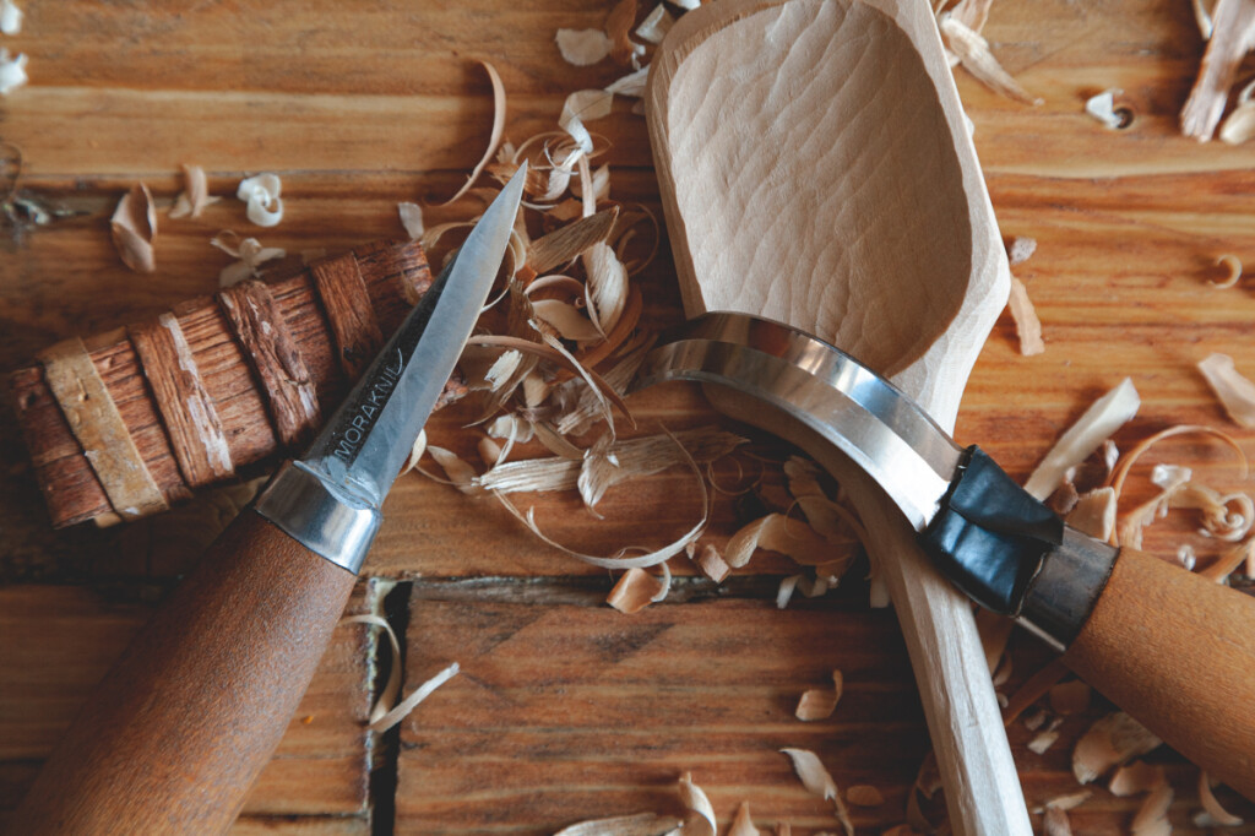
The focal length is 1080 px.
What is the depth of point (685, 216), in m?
0.167
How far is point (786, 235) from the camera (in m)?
0.168
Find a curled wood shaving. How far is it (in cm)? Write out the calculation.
Pixel: (494, 131)
Edges: (425, 247), (500, 74)
Size in the image = √((500 − 425)² + (247 − 74)²) = 189 px
Actual size ≈ 3.0 cm
Distance from the camera = focal length × actual size / size in the image = 1080 × 3.0 / 189 = 17.1 cm
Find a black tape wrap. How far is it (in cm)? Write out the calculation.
Pixel: (990, 535)
Edges: (971, 448), (1009, 614)
Size in the image = √((1009 − 971)² + (614 − 448)²) = 170 px
Actual size ≈ 2.4 cm
Distance from the camera = focal length × actual size / size in the image = 1080 × 2.4 / 170 = 15.2 cm
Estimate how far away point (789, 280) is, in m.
0.168
